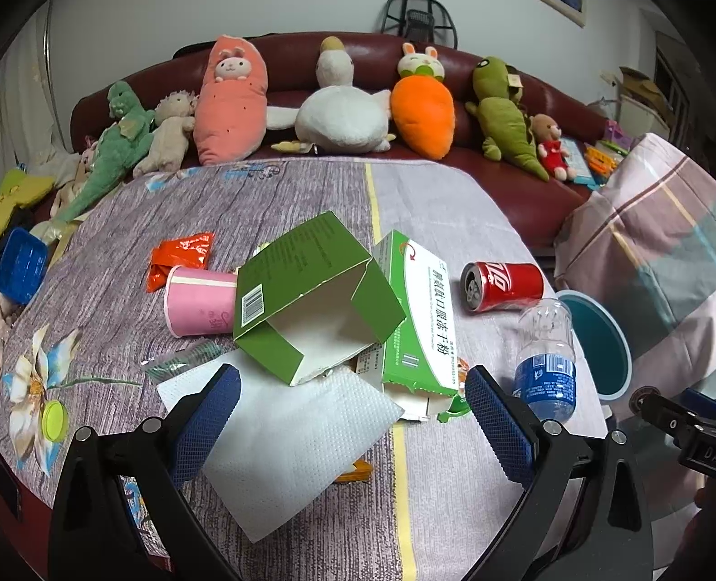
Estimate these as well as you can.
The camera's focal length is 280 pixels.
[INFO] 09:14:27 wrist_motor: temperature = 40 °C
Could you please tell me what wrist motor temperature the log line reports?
The log reports a wrist motor temperature of 40 °C.

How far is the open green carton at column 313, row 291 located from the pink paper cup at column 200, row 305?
0.136 meters.

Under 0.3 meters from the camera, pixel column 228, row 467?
Yes.

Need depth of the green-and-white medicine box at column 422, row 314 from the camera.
0.223 meters.

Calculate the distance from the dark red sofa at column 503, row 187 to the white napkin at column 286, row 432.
0.866 meters.

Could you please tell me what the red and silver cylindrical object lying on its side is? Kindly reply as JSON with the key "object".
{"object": "soda can"}

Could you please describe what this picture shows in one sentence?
A cloth-covered table holds empty boxes, a paper cup, a can, a bottle and other litter, with a row of plush toys on a sofa behind it and gripper jaws in the foreground.

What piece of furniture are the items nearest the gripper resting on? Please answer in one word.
Table

